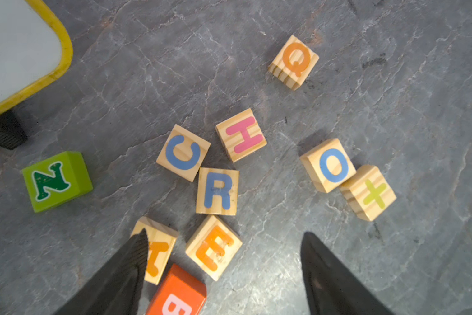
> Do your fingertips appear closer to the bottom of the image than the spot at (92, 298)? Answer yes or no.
No.
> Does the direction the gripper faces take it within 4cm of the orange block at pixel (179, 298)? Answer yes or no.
No
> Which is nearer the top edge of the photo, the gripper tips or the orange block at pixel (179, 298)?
The gripper tips are closer to the top edge than the orange block at pixel (179, 298).
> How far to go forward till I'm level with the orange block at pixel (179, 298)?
14mm more.
